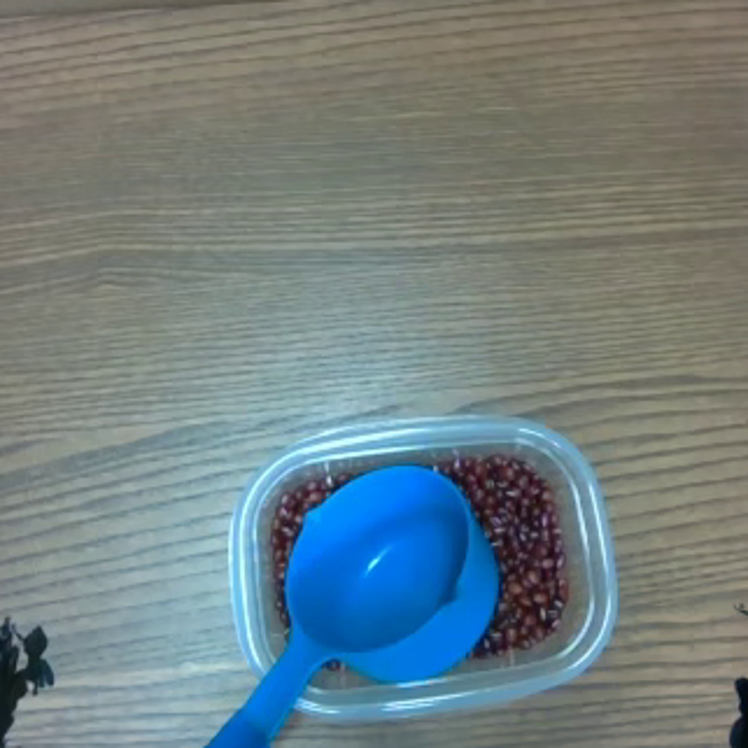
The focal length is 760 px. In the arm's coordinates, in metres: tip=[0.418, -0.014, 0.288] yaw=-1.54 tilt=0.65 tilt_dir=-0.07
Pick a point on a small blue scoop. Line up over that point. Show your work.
Small blue scoop: at (392, 574)
Going straight down, the gripper lands at: (351, 600)
Gap right in the image ≈ 0.015 m
Gap up in the image ≈ 0.010 m
Image right, in the arm's axes = (cos(yaw), sin(yaw)) = (cos(-1.54), sin(-1.54)) = (0.031, -1.000)
Image up, in the arm's axes = (-sin(yaw), cos(yaw)) = (1.000, 0.031)
Move = gap right × image right + gap up × image up = 0.015 × (0.031, -1.000) + 0.010 × (1.000, 0.031) = (0.010, -0.015) m
Target = tip + move = (0.418, -0.014) + (0.010, -0.015) = (0.428, -0.029) m
Distance to move = √(0.010² + (-0.015)²) = 0.018 m
Lined up before moving (within 0.02 m)? 0.018 < 0.02, so yes
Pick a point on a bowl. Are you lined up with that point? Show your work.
Bowl: at (357, 448)
Going straight down, the gripper lands at: (351, 600)
Gap right in the image ≈ 0.003 m
Gap up in the image ≈ 0.062 m
Image right, in the arm's axes = (cos(yaw), sin(yaw)) = (cos(-1.54), sin(-1.54)) = (0.031, -1.000)
Image up, in the arm's axes = (-sin(yaw), cos(yaw)) = (1.000, 0.031)
Move = gap right × image right + gap up × image up = 0.003 × (0.031, -1.000) + 0.062 × (1.000, 0.031) = (0.062, -0.001) m
Target = tip + move = (0.418, -0.014) + (0.062, -0.001) = (0.480, -0.015) m
Distance to move = √(0.062² + (-0.001)²) = 0.062 m
Lined up (within 0.02 m)? 0.062 ≥ 0.02, so no
